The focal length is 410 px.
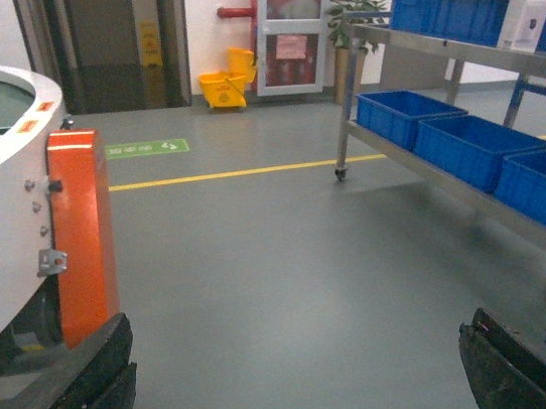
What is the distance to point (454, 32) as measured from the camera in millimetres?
1750

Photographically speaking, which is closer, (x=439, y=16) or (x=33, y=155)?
(x=33, y=155)

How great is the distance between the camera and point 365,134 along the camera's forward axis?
223.2cm

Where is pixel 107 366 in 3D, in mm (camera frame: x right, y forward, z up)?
(-35, 84, -34)

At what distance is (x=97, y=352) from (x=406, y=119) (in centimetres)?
202.1

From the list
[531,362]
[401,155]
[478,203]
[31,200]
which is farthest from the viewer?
[401,155]

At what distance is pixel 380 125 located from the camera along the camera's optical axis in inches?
84.34

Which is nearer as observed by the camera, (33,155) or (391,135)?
(33,155)

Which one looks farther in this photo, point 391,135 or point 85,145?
point 391,135

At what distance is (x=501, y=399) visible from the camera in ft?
0.286

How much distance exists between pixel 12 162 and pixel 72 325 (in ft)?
1.042

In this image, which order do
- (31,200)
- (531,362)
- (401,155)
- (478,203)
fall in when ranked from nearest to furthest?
(531,362) → (31,200) → (478,203) → (401,155)

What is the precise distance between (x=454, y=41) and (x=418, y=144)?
18.26 inches

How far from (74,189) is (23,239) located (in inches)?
5.41

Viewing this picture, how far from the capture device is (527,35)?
1437 mm

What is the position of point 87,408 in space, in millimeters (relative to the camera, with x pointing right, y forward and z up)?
(-36, 77, -40)

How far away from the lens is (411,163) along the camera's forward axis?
191.0cm

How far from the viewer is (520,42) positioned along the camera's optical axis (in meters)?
1.446

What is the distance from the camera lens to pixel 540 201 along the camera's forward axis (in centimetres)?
138.1

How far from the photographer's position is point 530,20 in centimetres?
141.8

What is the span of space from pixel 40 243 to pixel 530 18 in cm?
161.6

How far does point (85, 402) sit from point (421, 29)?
2.188m

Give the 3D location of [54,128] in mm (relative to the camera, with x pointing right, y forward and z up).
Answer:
(-461, 860, 161)
